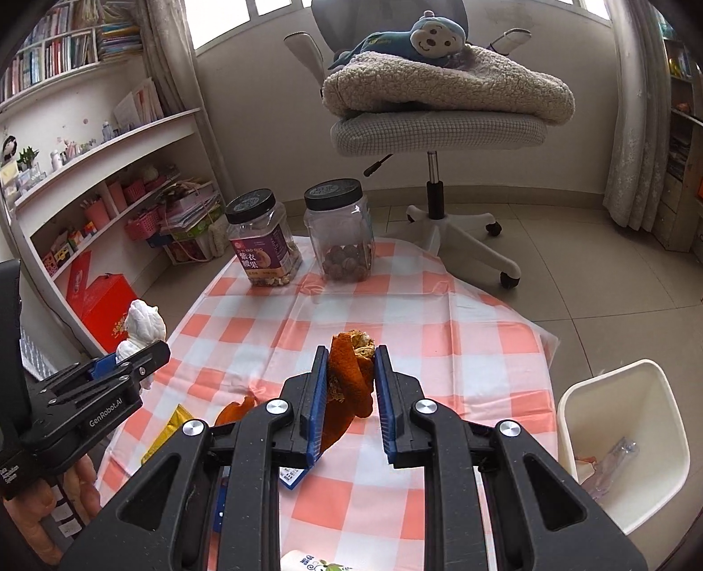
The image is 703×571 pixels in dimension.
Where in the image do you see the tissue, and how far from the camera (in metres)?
[141, 328], 0.158 metres

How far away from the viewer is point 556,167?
969 mm

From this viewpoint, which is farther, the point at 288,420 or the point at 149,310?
the point at 149,310

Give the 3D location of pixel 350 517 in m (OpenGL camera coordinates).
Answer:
(-0.001, -0.228, -0.199)

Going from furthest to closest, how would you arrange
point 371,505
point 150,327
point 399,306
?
point 399,306 > point 371,505 > point 150,327

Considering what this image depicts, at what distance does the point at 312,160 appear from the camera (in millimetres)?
1227

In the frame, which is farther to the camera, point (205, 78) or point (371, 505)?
point (205, 78)

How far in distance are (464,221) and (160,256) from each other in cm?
156.0

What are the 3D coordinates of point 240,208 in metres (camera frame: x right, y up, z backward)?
(-0.187, 0.130, -0.427)

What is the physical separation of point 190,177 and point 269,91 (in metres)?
0.629

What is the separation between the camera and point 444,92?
1.272 feet

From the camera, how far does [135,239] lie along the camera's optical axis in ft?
3.590

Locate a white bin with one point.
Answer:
(621, 442)

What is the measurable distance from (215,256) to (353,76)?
1148 mm

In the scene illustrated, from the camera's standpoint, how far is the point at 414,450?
0.203 feet

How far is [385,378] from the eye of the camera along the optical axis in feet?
0.309

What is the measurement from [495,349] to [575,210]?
1258mm

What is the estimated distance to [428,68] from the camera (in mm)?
370

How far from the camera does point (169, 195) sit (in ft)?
3.484
